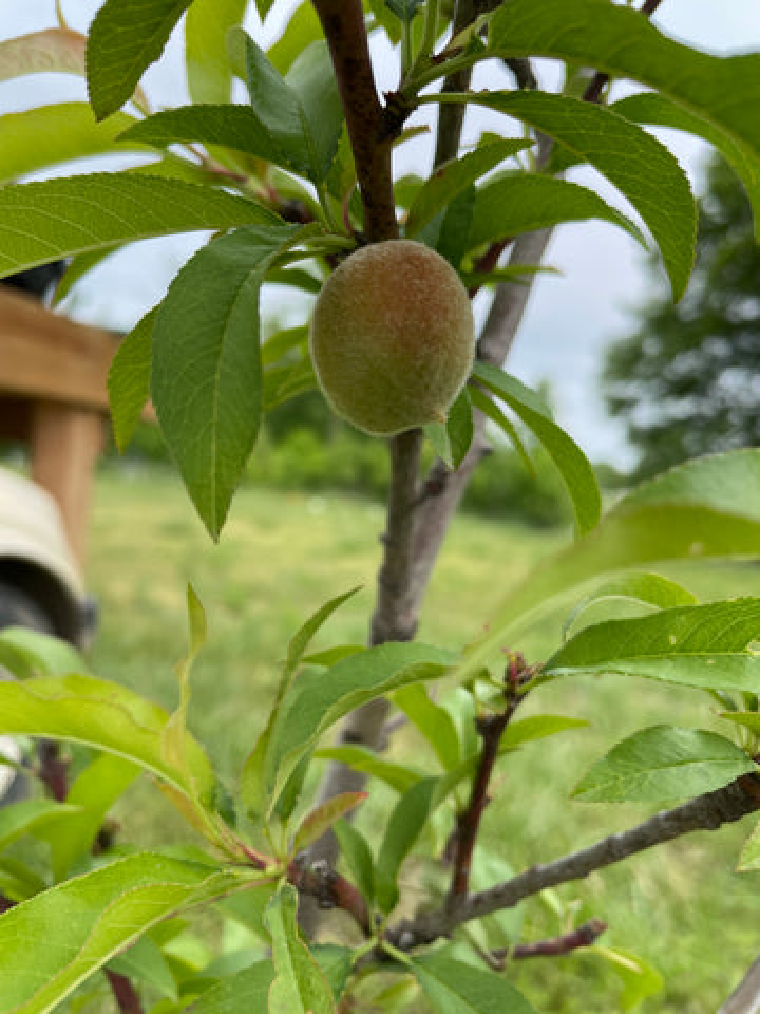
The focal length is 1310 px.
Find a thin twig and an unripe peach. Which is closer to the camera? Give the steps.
Thin twig: at (482, 782), depth ≈ 31.9 cm
Unripe peach: at (393, 336), depth ≈ 26.3 cm
Comparison: 26.3 < 31.9
Answer: unripe peach
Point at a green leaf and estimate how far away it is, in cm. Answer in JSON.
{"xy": [214, 364], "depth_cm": 23.9}
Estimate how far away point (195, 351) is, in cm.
23.9
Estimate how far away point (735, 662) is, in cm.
26.1
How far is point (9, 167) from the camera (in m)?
0.30
